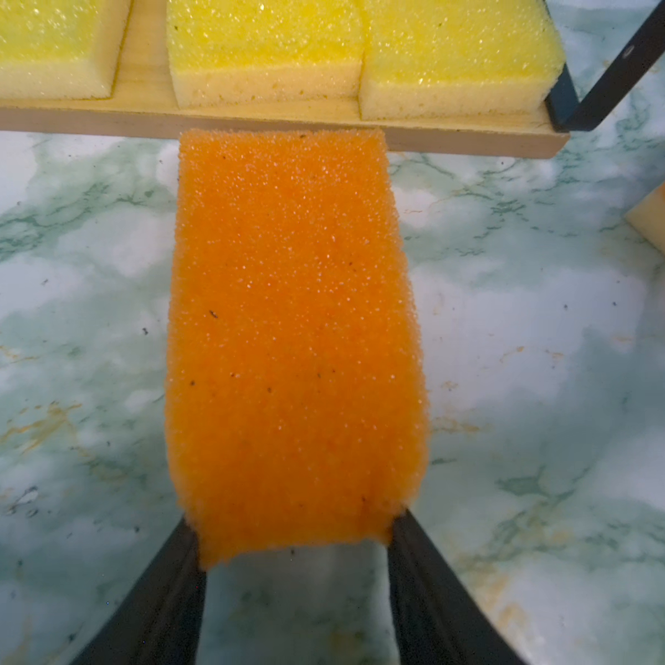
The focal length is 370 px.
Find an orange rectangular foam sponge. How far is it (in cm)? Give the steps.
Position in the image: (296, 398)
Edges: (290, 132), (299, 545)
Size in pixels = sqrt((299 - 290)**2 + (545 - 132)**2) = 413 px
Real size ~ 11.2 cm
Distance from the camera = focal length * real size / size in pixels = 370 * 11.2 / 413 = 10.0 cm
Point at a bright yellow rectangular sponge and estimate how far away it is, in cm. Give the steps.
Position in the image: (455, 56)
Edges: (364, 59), (564, 59)
Size in pixels = 564 - 364 = 200 px
Real size ~ 7.0 cm
Distance from the camera = focal length * real size / size in pixels = 370 * 7.0 / 200 = 12.9 cm
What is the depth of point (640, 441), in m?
0.116
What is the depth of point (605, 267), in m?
0.137
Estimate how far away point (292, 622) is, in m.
0.097
